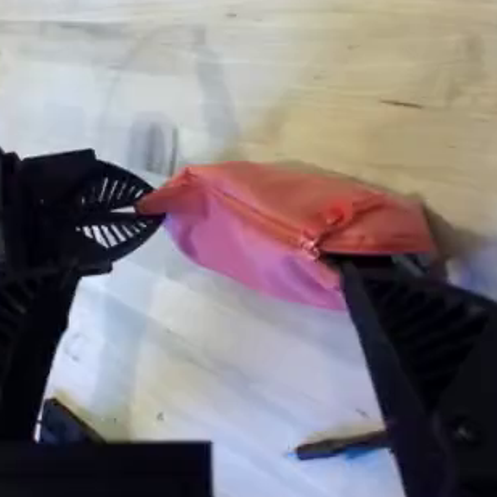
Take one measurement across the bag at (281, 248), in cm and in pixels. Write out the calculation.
Actual span ≈ 8.8 cm
Edges: (273, 295), (297, 168)
Span in pixels = √((297 − 273)² + (295 − 168)²) = 129 px
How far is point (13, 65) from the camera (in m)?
0.753
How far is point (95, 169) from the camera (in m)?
0.433
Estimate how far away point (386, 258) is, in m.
0.347
